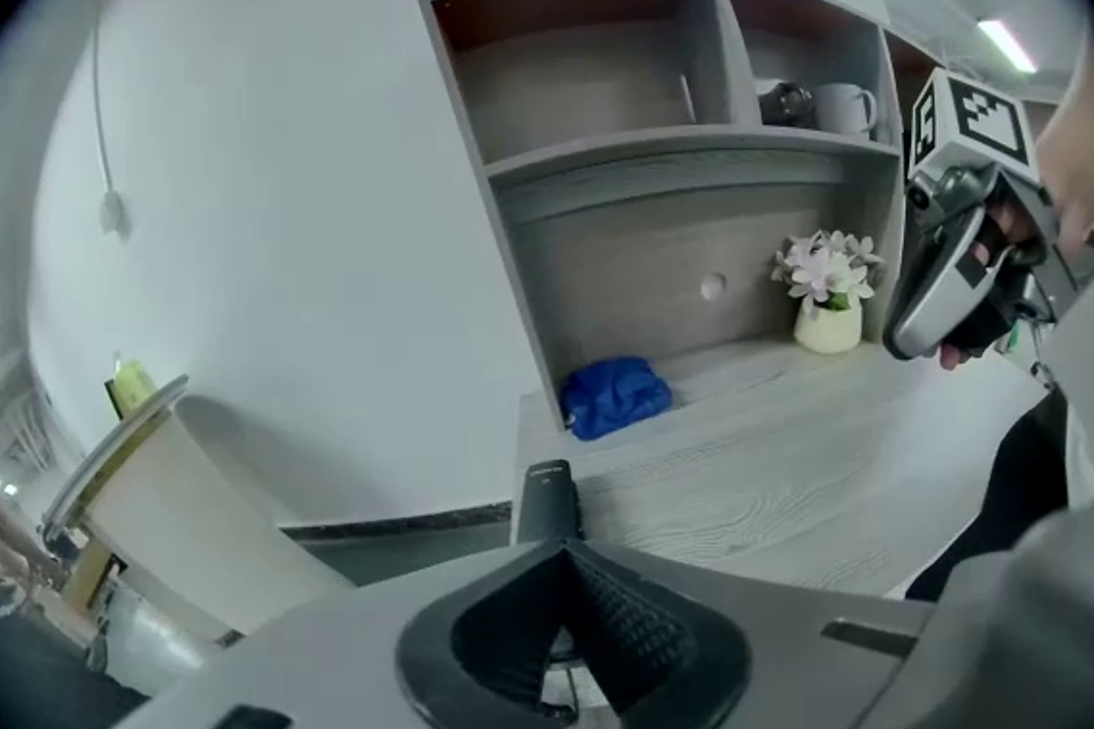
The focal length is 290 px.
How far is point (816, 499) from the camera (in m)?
0.230
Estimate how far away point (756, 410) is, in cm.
35.3
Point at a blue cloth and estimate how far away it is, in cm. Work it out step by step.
Position in the image: (604, 395)
Endpoints: (566, 412), (655, 376)
Size in the image = sqrt((655 - 566)^2 + (412 - 376)^2) = 96 px
True size ≈ 13.2 cm
Depth = focal length * true size / size in the image = 290 * 13.2 / 96 = 39.9 cm
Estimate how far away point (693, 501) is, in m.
0.278
